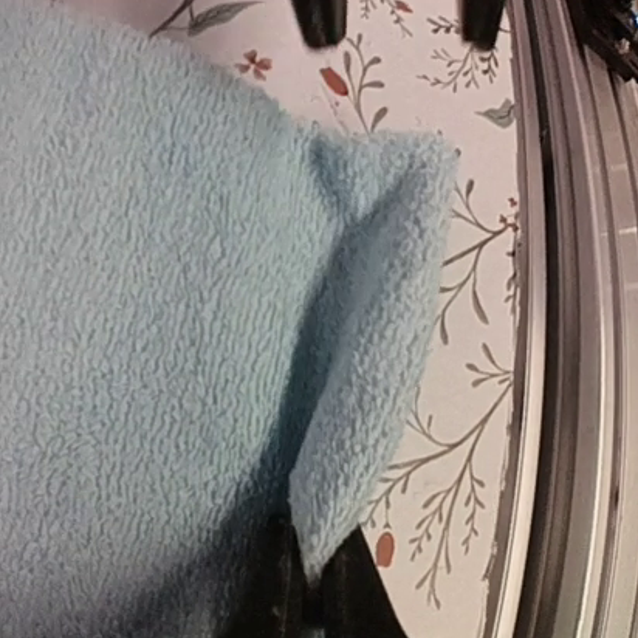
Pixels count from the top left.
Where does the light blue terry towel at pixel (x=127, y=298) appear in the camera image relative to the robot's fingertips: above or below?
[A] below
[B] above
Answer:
[B]
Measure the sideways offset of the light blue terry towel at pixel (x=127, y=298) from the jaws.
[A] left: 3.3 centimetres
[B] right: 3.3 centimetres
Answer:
[A]
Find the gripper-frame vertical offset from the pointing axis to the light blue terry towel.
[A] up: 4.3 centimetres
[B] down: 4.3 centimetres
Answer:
[A]
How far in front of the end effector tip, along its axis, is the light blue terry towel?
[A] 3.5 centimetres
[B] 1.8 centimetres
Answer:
[B]
